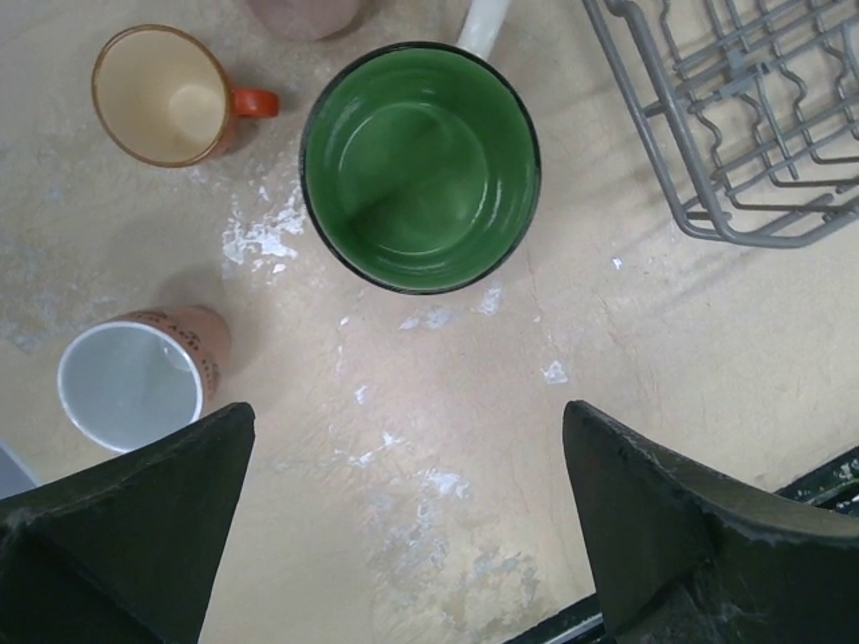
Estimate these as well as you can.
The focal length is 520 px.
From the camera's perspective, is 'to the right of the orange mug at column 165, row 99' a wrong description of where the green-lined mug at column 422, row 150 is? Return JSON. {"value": "no"}
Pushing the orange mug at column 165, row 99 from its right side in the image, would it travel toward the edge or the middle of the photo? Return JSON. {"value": "the edge"}
